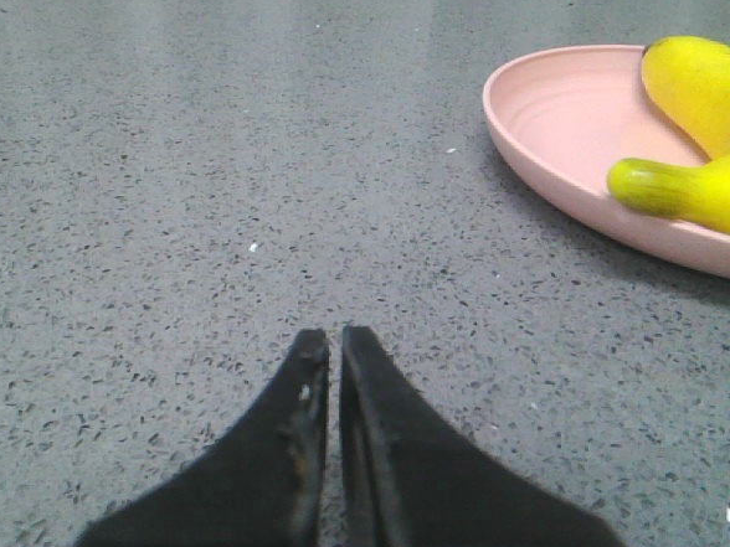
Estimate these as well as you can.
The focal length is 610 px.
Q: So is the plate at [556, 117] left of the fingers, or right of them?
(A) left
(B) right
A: B
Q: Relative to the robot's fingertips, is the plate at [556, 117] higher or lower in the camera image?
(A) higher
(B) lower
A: A
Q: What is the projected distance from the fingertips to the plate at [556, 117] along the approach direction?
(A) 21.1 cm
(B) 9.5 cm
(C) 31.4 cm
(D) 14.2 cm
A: A
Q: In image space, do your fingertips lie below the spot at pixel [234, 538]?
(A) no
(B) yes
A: A
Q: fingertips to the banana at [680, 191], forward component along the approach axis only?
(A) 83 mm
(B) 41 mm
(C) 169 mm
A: A
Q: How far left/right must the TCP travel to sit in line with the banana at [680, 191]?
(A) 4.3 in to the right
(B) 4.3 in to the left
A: A
